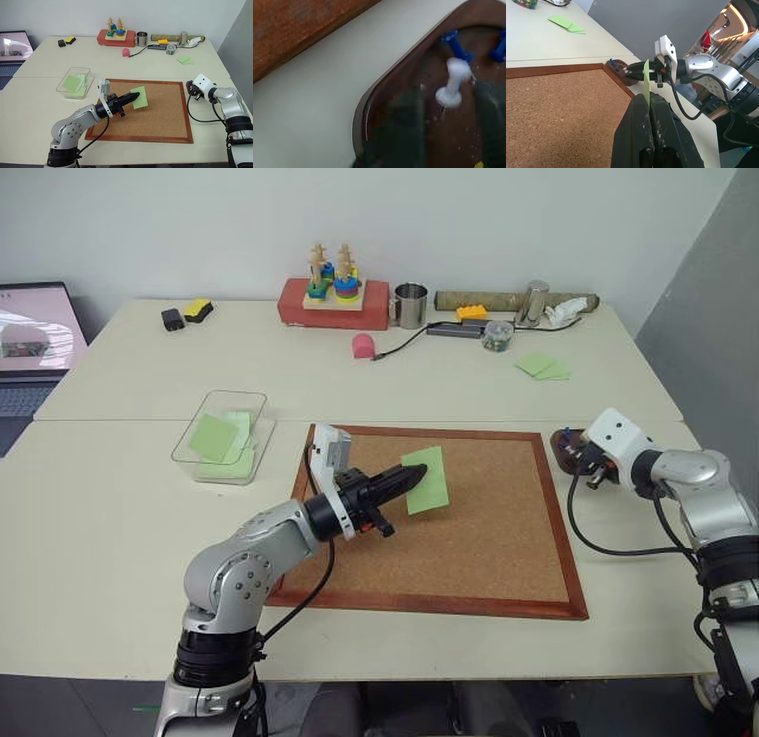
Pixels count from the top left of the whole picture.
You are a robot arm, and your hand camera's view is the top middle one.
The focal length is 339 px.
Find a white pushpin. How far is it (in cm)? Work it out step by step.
Location: (452, 85)
Endpoints: (445, 108), (463, 60)
Size in pixels = √((463 − 445)² + (108 − 60)²) = 51 px
Real size ≈ 2.1 cm
Distance from the camera = focal length × real size / size in pixels = 339 × 2.1 / 51 = 14.0 cm
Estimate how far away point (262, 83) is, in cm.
11.1
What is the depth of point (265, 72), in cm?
10.9
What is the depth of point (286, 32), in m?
0.109
